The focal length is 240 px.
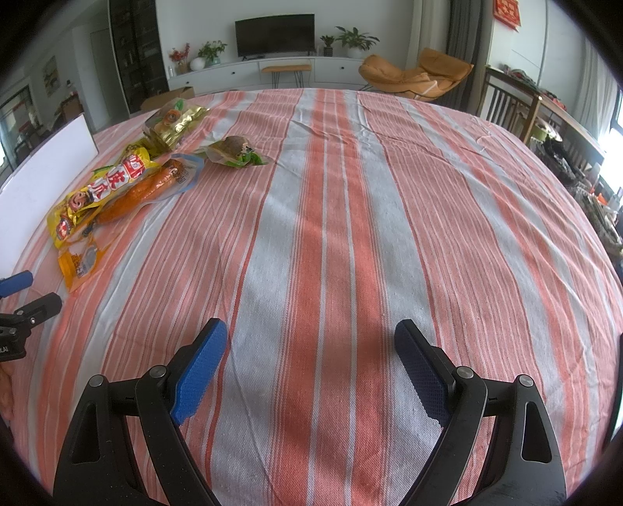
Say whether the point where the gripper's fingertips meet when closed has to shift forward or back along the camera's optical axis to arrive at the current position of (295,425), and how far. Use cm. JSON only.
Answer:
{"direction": "back", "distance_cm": 3.9}

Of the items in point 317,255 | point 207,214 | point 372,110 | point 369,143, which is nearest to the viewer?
point 317,255

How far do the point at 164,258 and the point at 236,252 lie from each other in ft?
0.18

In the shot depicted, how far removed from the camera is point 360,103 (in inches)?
13.80

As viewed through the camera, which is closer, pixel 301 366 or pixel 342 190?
pixel 301 366

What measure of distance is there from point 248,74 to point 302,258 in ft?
9.27

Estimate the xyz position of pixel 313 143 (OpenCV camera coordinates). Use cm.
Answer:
(0.5, -12.4, 24.2)

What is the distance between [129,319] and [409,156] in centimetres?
29.2

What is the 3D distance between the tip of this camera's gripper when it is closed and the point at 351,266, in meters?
0.04

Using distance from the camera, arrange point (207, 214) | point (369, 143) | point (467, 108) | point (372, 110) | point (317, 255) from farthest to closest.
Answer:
point (467, 108), point (372, 110), point (369, 143), point (207, 214), point (317, 255)

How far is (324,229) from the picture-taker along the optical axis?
16.3 cm

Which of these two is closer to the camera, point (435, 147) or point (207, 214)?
point (207, 214)

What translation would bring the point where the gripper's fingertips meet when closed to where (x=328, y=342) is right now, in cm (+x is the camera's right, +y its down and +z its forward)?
(0.9, 0.6, -1.4)

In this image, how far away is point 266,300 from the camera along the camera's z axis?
130 mm

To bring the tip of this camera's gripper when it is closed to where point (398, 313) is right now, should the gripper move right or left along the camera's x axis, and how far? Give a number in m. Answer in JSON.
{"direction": "right", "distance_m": 0.048}

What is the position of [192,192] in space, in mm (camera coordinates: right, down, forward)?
(-106, -59, 195)

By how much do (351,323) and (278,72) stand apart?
2765 millimetres

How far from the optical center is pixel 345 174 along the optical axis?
0.671 feet

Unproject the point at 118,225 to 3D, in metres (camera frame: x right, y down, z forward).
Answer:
(-0.179, -0.030, 0.174)

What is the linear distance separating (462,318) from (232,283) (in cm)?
14.0

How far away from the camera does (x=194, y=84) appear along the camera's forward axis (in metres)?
2.07

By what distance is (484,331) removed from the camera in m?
0.11

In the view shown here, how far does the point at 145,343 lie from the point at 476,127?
58.7cm

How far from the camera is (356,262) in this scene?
0.475 ft

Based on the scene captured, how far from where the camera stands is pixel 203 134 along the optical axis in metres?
0.28

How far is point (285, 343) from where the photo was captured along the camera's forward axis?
0.12 meters
